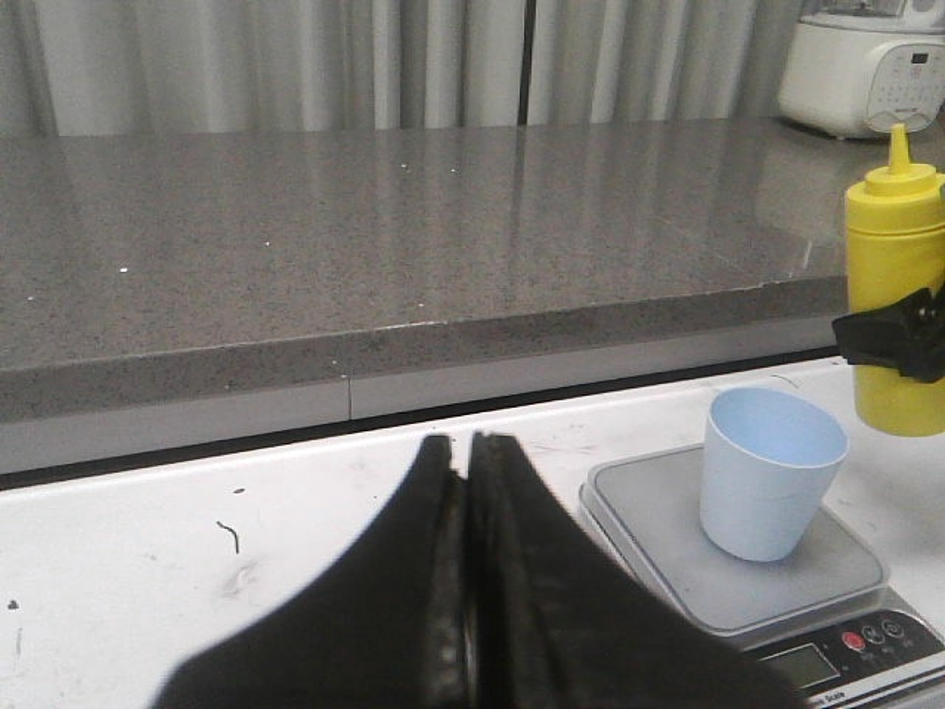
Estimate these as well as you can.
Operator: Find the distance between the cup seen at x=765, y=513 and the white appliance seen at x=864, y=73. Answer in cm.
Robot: Looks like 94.7 centimeters.
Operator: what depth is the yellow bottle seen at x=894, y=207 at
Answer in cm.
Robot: It's roughly 41.5 centimeters from the lens.
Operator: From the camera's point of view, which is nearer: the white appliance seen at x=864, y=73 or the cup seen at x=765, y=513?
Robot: The cup sits closer.
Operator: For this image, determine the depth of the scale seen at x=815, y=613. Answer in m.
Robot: Estimated at 0.409 meters.
